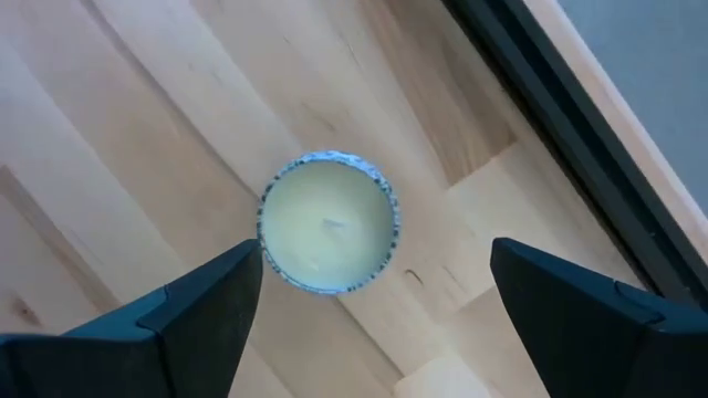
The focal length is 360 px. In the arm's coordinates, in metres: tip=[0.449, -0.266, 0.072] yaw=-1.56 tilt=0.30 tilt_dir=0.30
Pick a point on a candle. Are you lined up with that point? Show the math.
Candle: at (326, 222)
Where the gripper would land: (386, 235)
Gap right in the image ≈ -0.026 m
Gap up in the image ≈ 0.005 m
Image right, in the arm's axes = (cos(yaw), sin(yaw)) = (cos(-1.56), sin(-1.56)) = (0.011, -1.000)
Image up, in the arm's axes = (-sin(yaw), cos(yaw)) = (1.000, 0.011)
Move = gap right × image right + gap up × image up = -0.026 × (0.011, -1.000) + 0.005 × (1.000, 0.011) = (0.005, 0.026) m
Target = tip + move = (0.449, -0.266) + (0.005, 0.026) = (0.454, -0.240) m
Length of the move = √(0.005² + 0.026²) = 0.026 m
Lined up (within 0.02 m)? 0.026 ≥ 0.02, so no
